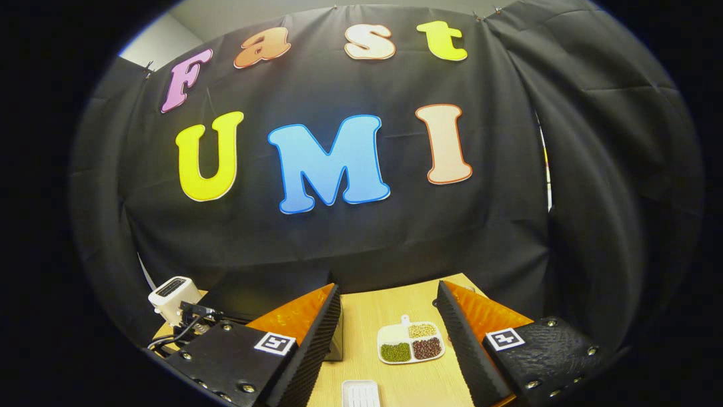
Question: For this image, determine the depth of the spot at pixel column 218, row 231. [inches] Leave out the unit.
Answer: 24.0

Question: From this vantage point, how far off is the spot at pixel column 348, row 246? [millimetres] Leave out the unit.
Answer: 663

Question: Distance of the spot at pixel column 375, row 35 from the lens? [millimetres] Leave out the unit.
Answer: 561

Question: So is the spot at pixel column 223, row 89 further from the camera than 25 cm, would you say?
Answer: yes

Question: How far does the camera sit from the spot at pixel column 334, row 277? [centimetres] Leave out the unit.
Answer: 67.1

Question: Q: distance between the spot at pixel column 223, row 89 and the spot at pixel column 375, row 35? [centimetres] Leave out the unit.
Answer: 60.1

